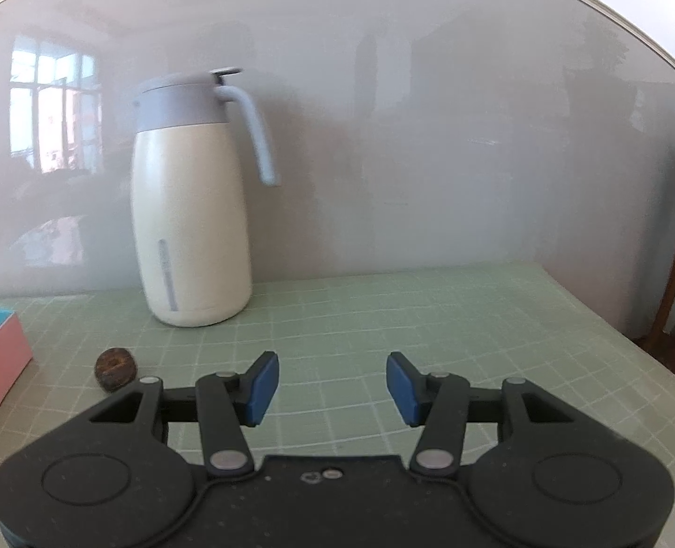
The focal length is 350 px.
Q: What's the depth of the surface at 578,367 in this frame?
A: 0.290m.
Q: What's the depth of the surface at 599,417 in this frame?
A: 0.222m.
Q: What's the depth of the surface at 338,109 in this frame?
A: 0.428m.
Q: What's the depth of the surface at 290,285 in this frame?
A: 0.462m.
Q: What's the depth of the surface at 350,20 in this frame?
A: 0.381m.
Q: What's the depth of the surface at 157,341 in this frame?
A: 0.336m.
